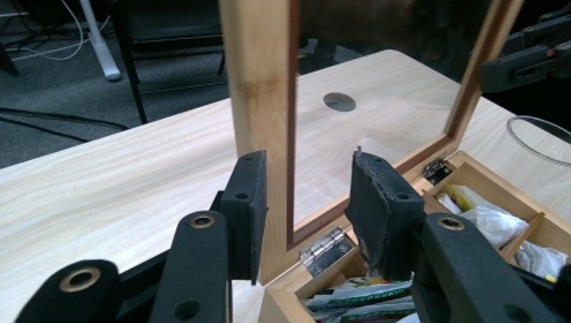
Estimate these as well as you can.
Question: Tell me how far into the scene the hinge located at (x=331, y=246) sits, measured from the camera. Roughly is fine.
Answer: The hinge located at (x=331, y=246) sits about 0.19 meters away.

